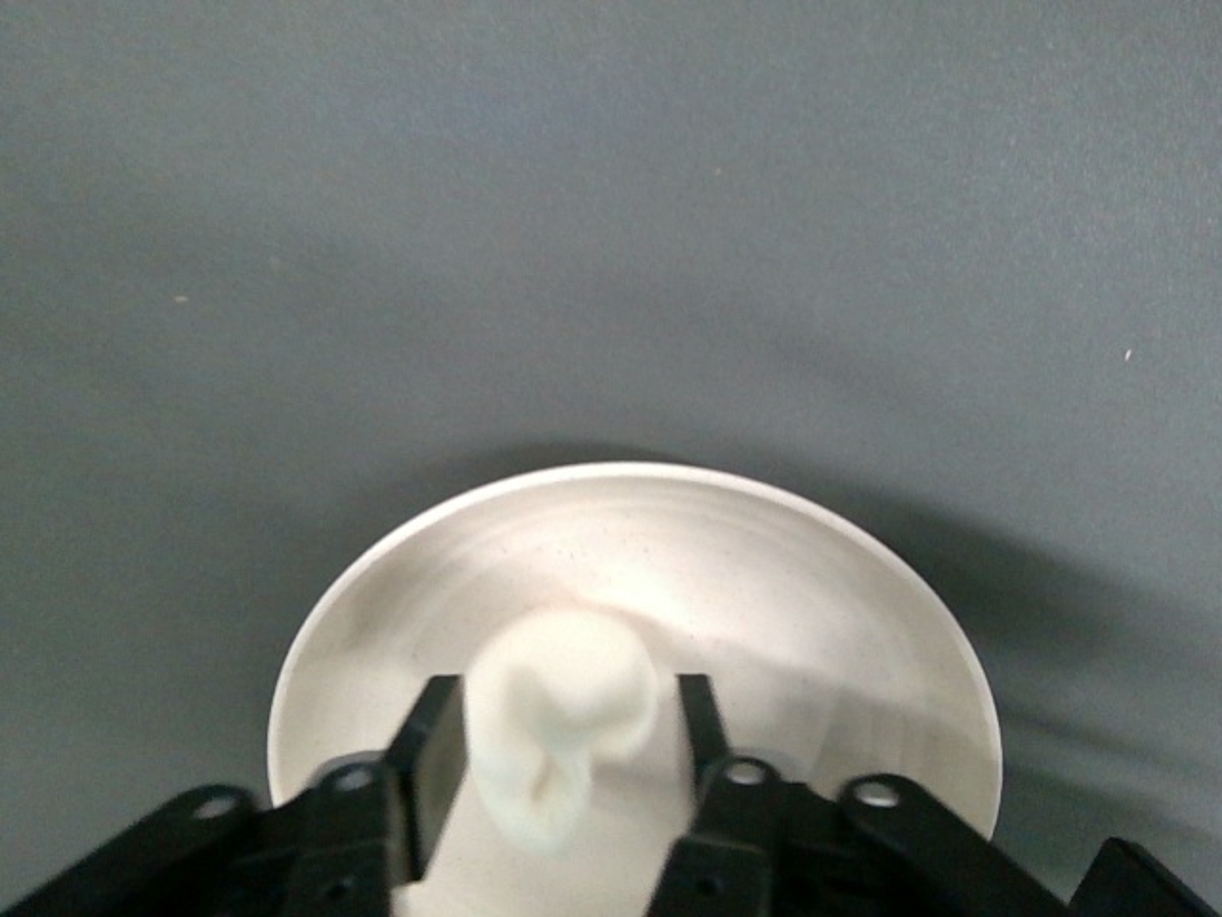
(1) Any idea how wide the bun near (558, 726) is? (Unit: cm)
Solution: around 5.0 cm
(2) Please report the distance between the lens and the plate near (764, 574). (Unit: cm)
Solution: around 20.1 cm
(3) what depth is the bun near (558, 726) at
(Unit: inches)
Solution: around 8.4 in
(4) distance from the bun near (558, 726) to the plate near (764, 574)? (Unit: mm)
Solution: around 75 mm
